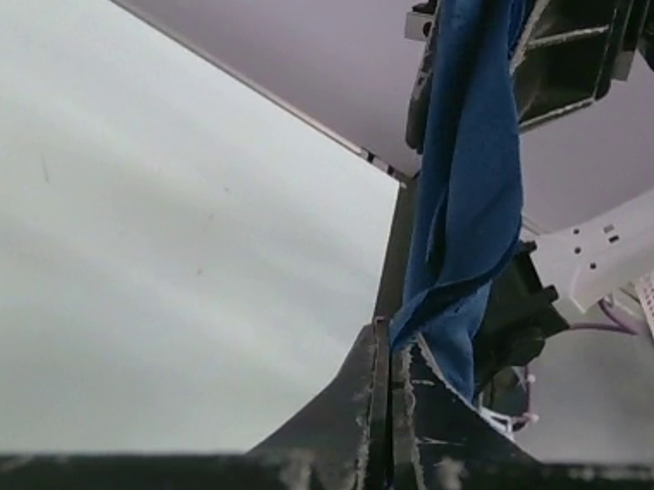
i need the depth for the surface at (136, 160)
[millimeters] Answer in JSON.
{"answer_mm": 615}

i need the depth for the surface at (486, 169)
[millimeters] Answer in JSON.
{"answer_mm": 149}

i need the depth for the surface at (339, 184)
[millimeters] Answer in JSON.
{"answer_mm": 746}

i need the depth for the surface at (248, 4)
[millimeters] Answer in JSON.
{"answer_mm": 772}

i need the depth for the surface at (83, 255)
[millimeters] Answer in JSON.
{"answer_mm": 527}

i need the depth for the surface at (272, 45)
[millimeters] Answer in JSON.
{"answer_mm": 799}

